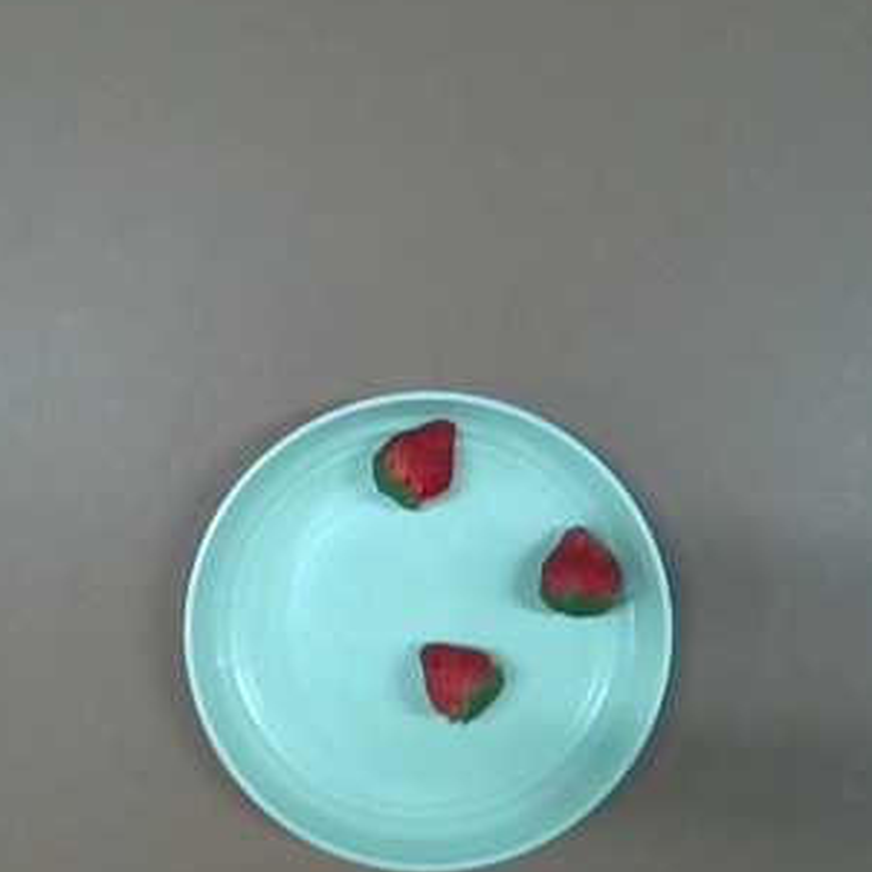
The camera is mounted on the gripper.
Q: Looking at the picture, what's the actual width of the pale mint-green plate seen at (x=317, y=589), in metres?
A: 0.198 meters.
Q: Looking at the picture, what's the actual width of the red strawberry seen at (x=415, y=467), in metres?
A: 0.032 meters.
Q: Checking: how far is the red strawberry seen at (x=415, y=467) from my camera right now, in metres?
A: 0.450 meters.
